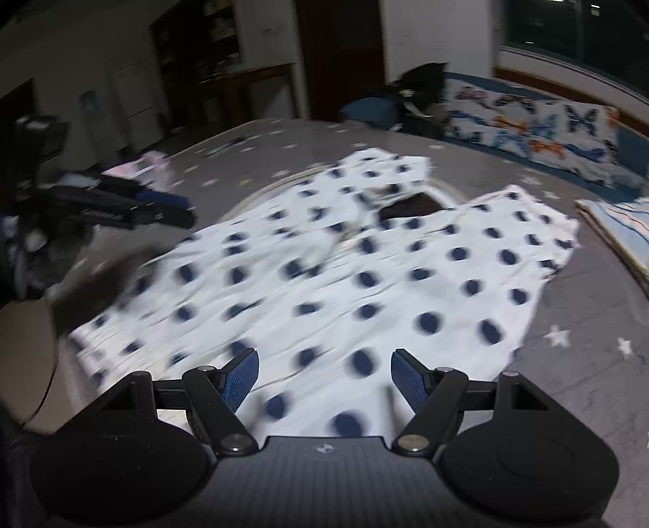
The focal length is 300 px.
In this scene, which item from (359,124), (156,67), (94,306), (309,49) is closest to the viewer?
(94,306)

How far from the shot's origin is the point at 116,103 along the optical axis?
2918 millimetres

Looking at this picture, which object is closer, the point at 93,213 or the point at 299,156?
the point at 93,213

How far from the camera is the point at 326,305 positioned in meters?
0.254

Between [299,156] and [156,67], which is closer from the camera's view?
[299,156]

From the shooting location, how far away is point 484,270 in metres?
0.258

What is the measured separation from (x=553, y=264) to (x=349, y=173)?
314mm

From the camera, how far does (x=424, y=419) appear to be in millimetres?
66

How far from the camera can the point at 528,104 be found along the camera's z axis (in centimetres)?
118.6

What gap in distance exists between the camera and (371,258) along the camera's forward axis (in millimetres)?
289

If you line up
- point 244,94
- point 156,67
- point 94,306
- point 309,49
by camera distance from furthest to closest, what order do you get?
point 156,67
point 244,94
point 309,49
point 94,306

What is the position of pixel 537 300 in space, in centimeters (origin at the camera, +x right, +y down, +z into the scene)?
(19.9, 1.7, 22.8)

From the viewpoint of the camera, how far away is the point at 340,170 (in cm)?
45.2

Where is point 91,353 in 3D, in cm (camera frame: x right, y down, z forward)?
(-21.8, 6.8, 22.0)

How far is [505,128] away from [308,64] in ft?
5.820

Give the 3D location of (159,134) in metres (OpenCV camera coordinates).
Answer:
(-2.393, -2.168, 3.616)

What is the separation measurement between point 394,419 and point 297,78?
2890 mm

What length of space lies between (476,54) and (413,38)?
0.448 m

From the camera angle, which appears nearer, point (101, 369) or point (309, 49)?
point (101, 369)

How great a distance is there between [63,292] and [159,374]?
285 mm

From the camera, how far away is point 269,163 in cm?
51.7

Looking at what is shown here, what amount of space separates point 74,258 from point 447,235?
1.299 ft

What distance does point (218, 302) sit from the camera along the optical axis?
266 millimetres
